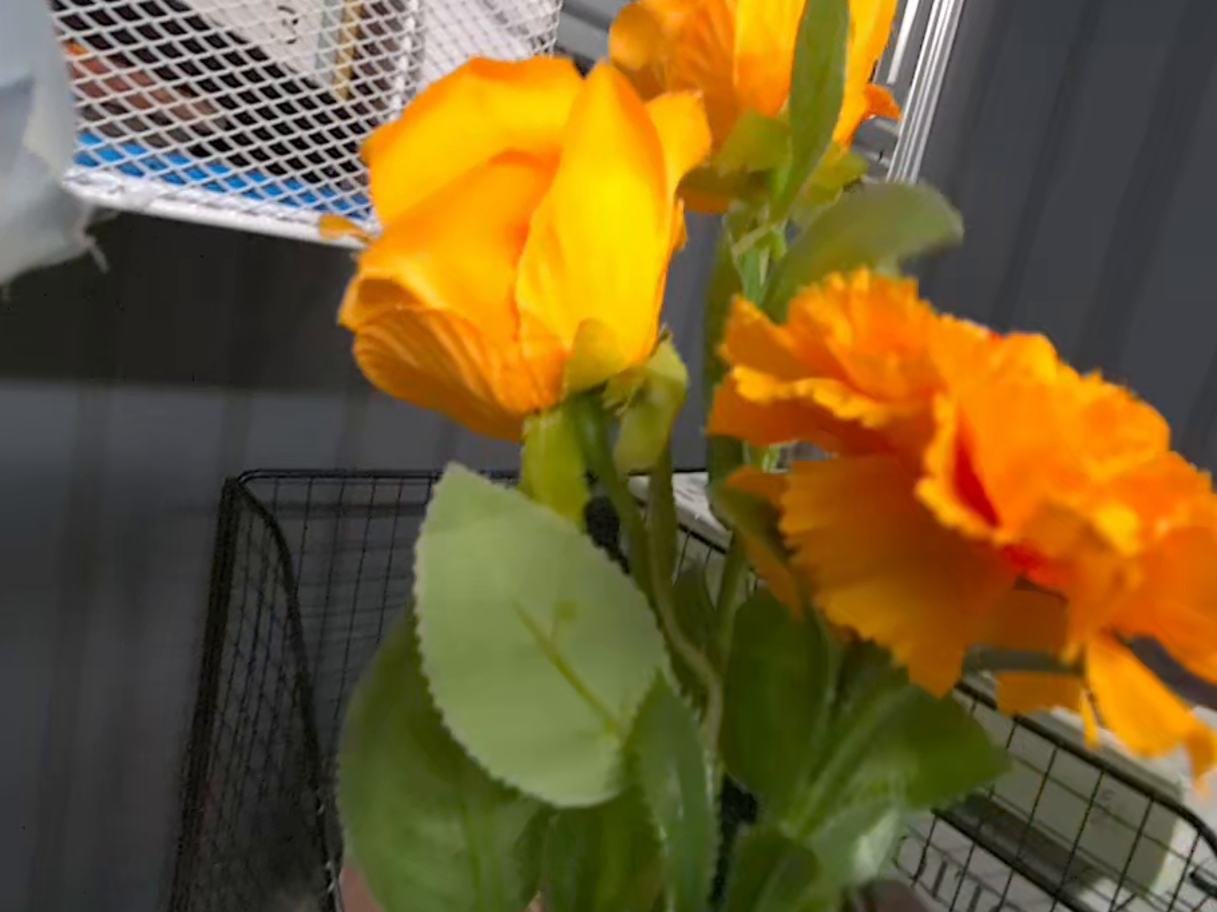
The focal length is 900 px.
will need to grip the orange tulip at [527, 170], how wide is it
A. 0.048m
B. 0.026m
A

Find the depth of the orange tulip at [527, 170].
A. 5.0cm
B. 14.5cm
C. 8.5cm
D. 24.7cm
B

